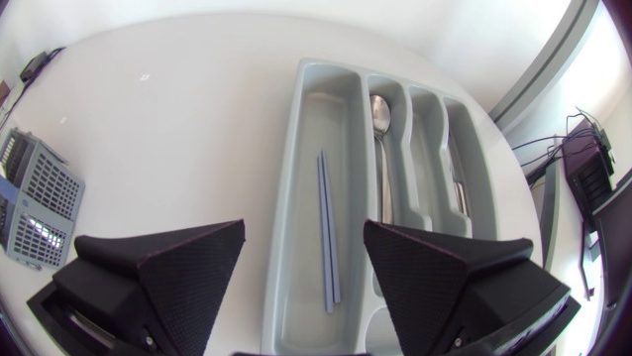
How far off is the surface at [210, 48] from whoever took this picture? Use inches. Roughly 13.8 in
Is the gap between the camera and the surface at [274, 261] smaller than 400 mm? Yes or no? Yes
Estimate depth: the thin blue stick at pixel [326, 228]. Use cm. Roughly 23.8 cm
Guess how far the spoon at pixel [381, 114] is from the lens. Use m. Roughly 0.301 m
